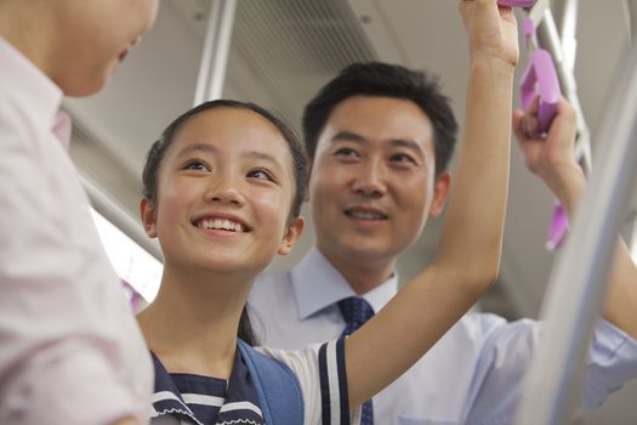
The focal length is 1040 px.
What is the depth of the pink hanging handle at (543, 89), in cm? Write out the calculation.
Edge pixels: (540, 48), (540, 132)
Real size ~ 14.1 cm
Apparent size = 132 - 48 = 84 px
Distance from the camera = focal length * real size / apparent size = 1040 * 14.1 / 84 = 174.6 cm
